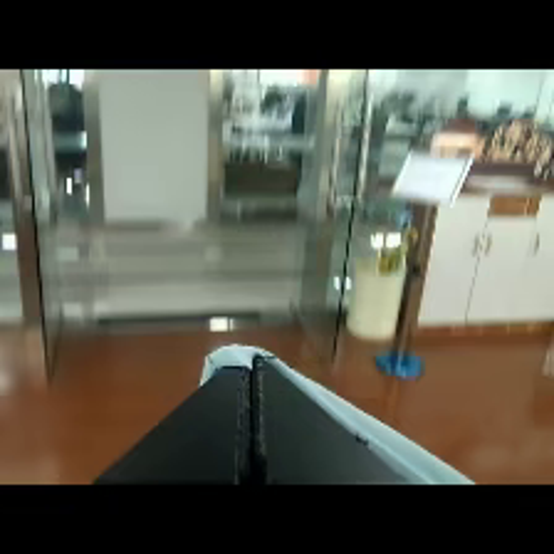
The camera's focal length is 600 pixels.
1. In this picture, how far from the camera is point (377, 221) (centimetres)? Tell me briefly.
Roughly 149 cm.
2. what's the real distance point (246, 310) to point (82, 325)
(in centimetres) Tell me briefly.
I get 43 cm.
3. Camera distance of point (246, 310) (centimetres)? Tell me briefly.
Somewhere near 161 cm.
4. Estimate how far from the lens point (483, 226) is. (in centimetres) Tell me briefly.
Roughly 159 cm.
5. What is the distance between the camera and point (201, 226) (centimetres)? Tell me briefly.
Roughly 151 cm from the viewpoint.
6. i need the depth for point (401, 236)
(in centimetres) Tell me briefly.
Roughly 151 cm.
